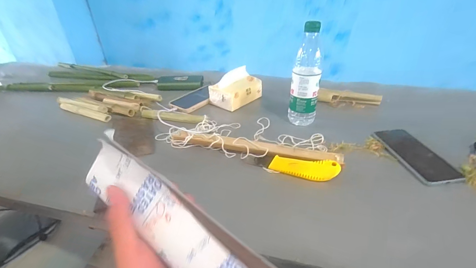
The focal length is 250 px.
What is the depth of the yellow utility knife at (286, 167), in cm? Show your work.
Opposite edges: (244, 161), (341, 169)
Physical span across the view: about 17.8 cm
Apparent span = sqrt((341 - 244)^2 + (169 - 161)^2) = 97 px
Distance = focal length * physical span / apparent span = 250 * 17.8 / 97 = 45.9 cm
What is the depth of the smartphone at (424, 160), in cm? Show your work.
Opposite edges: (374, 132), (464, 179)
Physical span across the view: about 19.7 cm
Apparent span = sqrt((464 - 374)^2 + (179 - 132)^2) = 102 px
Distance = focal length * physical span / apparent span = 250 * 19.7 / 102 = 48.3 cm
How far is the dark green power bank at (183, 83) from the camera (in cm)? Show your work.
Opposite edges: (156, 82), (203, 82)
Physical span across the view: about 14.8 cm
Apparent span = 203 - 156 = 47 px
Distance = focal length * physical span / apparent span = 250 * 14.8 / 47 = 78.7 cm
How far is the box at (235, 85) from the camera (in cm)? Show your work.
Opposite edges: (210, 103), (258, 78)
Physical span across the view: about 15.0 cm
Apparent span = sqrt((258 - 210)^2 + (103 - 78)^2) = 54 px
Distance = focal length * physical span / apparent span = 250 * 15.0 / 54 = 69.4 cm
